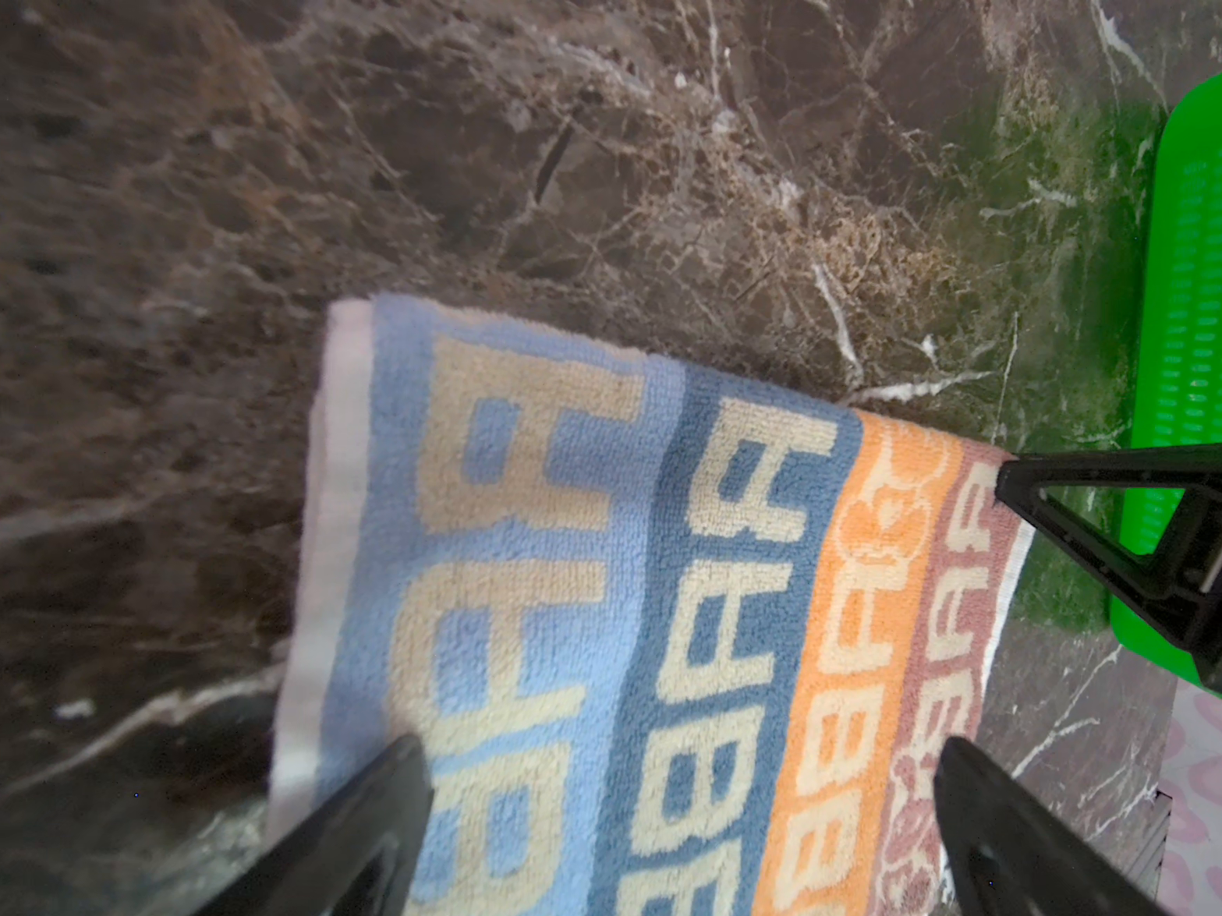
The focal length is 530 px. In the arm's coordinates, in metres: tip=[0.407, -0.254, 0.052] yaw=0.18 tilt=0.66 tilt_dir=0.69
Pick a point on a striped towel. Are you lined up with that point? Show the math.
Striped towel: at (596, 606)
Where the gripper would land, going straight down: (591, 684)
Gap right in the picture ≈ 0.001 m
Gap up in the picture ≈ 0.017 m
Picture right, in the arm's axes = (cos(yaw), sin(yaw)) = (cos(0.18), sin(0.18)) = (0.984, 0.179)
Picture up, in the arm's axes = (-sin(yaw), cos(yaw)) = (-0.179, 0.984)
Move = gap right × picture right + gap up × picture up = 0.001 × (0.984, 0.179) + 0.017 × (-0.179, 0.984) = (-0.002, 0.017) m
Target = tip + move = (0.407, -0.254) + (-0.002, 0.017) = (0.405, -0.237) m
Distance to move = √((-0.002)² + 0.017²) = 0.017 m
Lined up (within 0.02 m)? 0.017 < 0.02, so yes
